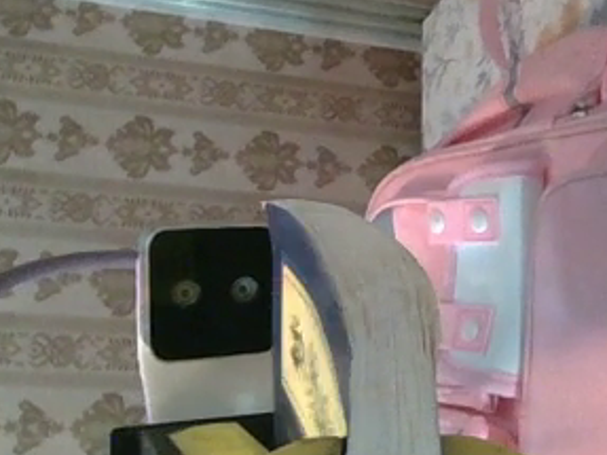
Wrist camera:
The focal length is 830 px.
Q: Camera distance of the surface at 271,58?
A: roughly 92.7 cm
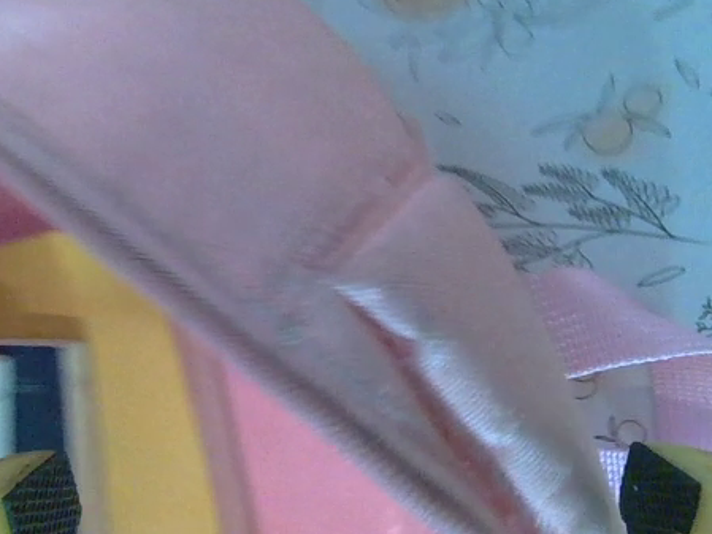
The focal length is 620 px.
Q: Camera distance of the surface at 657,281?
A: roughly 15.4 cm
